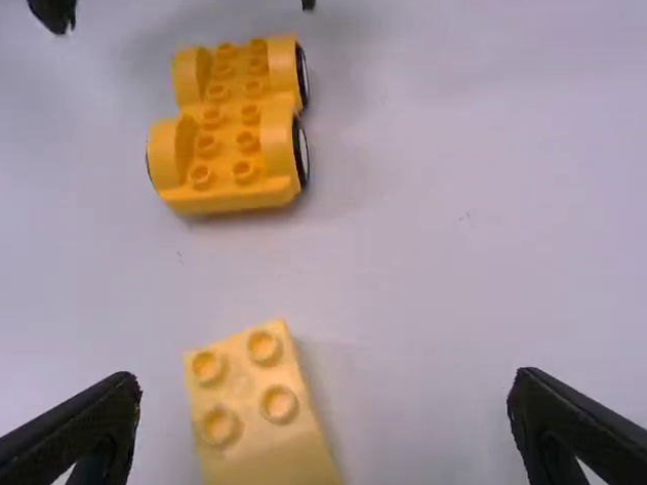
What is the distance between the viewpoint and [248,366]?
0.113 metres

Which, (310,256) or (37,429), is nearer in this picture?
(37,429)

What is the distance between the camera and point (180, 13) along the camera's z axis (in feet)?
0.869

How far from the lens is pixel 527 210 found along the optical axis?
15.0cm

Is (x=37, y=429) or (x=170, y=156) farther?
(x=170, y=156)

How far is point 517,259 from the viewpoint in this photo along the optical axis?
14.0cm

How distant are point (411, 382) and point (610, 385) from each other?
0.057 m

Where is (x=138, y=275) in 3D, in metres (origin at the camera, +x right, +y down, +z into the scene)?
(-0.073, 0.013, 0.158)

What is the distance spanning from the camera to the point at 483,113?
0.592 feet

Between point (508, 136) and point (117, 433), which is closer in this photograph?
point (117, 433)

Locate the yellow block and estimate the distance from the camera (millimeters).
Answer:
[264,432], 102 millimeters

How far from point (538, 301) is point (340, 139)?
105mm

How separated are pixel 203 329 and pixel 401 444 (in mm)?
76

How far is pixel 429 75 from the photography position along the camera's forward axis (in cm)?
19.9

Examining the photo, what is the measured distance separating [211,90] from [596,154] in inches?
6.38

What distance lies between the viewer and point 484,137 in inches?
6.79

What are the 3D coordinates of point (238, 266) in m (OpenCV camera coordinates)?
(-0.033, 0.009, 0.154)

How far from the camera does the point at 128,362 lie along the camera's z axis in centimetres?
13.9
